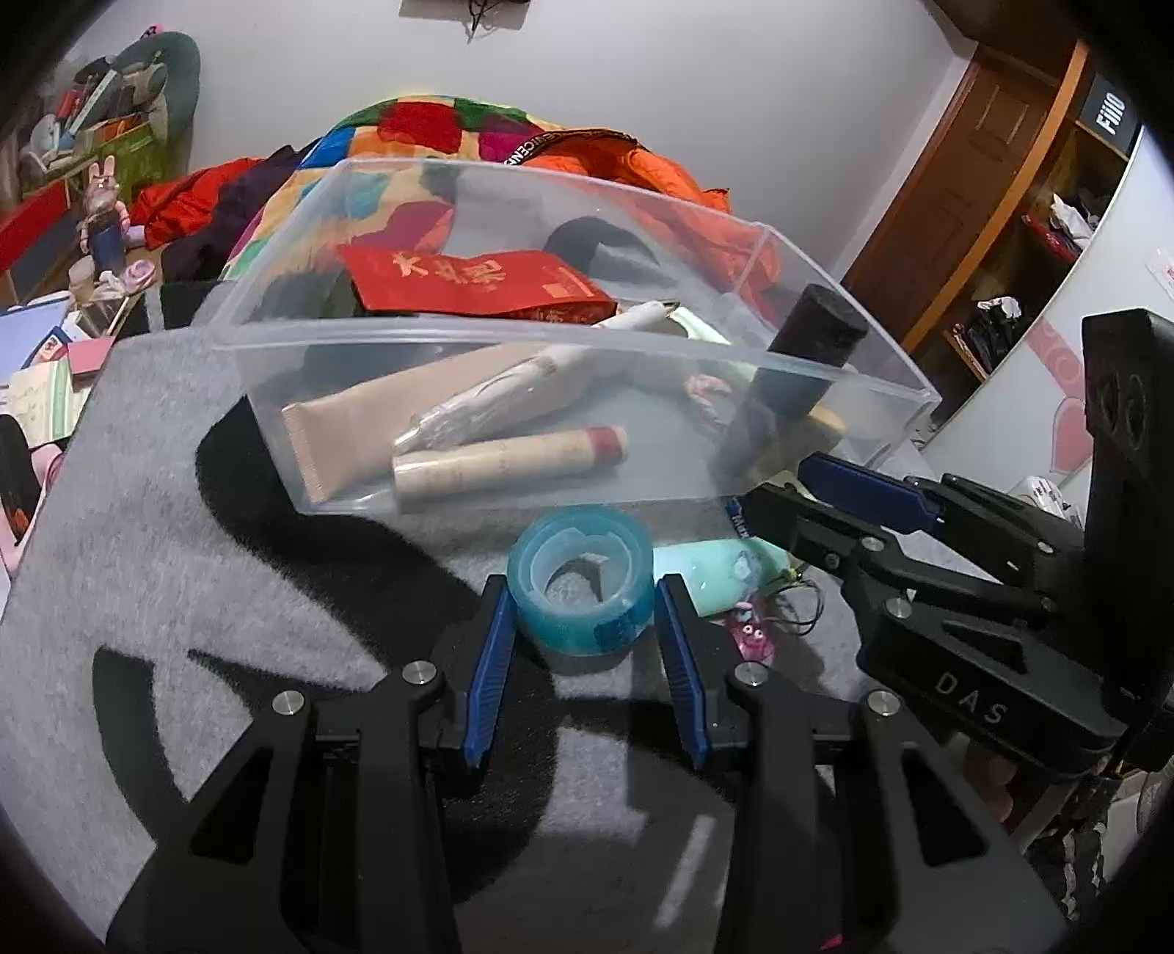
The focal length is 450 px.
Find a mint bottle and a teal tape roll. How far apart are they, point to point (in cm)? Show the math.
Mint bottle: pixel (709, 569), depth ≈ 14.1 cm
Teal tape roll: pixel (581, 590), depth ≈ 12.7 cm
Difference in the image plane ≈ 4.1 cm
Depth difference = 14.1 − 12.7 = 1.4 cm
Straight-line distance = √(difference in the image plane² + depth difference²) = √(4.1² + 1.4²) = 4.3 cm
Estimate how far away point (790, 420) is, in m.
0.143
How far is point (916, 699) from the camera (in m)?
0.070
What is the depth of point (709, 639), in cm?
8.9
